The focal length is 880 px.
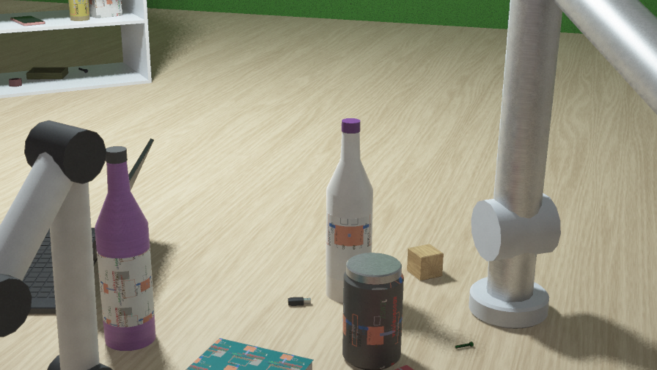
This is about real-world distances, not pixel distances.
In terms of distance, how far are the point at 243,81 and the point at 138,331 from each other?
5.725 feet

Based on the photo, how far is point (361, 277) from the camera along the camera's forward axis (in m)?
1.205

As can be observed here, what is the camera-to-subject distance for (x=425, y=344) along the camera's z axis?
1322mm

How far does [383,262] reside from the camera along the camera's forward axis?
1240 millimetres

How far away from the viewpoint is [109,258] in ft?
4.098

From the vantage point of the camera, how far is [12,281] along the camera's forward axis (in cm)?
83.2

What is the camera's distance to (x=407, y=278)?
153.5 cm

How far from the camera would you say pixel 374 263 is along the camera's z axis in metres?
1.238

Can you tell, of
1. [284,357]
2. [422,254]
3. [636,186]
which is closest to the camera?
[284,357]

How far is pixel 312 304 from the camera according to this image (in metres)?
1.442

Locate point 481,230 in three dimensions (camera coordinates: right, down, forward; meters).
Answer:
(0.239, 0.072, 1.372)

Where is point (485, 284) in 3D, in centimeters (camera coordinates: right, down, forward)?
(25.8, 16.3, 143.7)

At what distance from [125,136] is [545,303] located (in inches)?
52.36

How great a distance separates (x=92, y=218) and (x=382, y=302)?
0.805 metres

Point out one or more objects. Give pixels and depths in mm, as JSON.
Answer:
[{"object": "bottle", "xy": [124, 261], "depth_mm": 1250}, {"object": "plug", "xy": [298, 301], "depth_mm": 1431}, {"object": "jar", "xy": [372, 310], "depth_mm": 1214}]

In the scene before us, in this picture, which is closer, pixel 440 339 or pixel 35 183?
pixel 35 183

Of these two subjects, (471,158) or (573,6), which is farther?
(471,158)

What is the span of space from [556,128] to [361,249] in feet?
3.910
